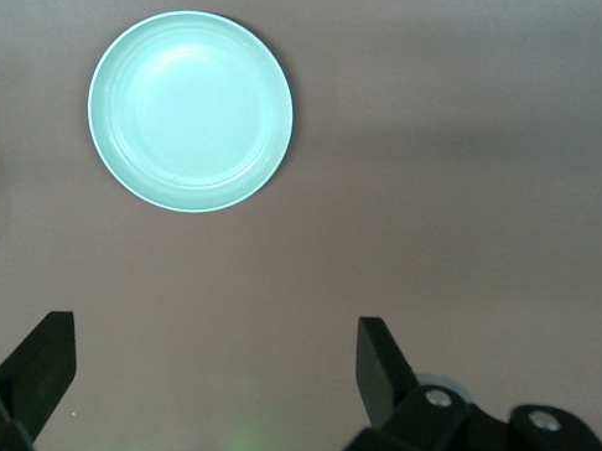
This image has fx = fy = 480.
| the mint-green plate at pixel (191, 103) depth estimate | 19.0in |
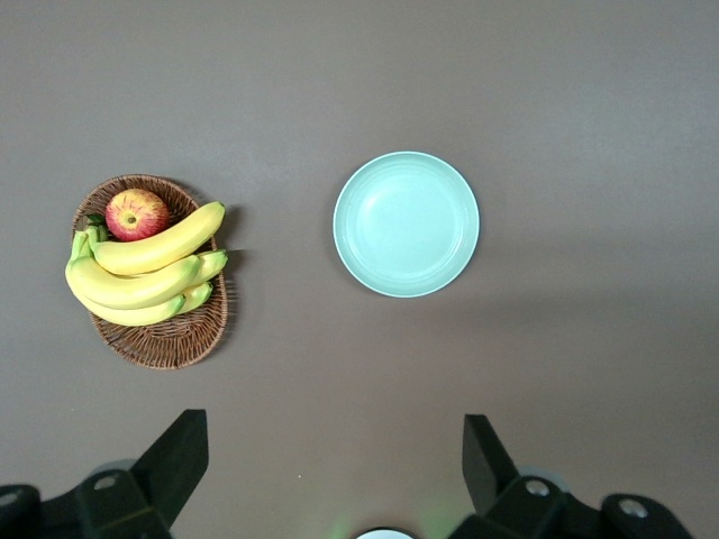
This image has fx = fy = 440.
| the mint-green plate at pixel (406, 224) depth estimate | 24.2in |
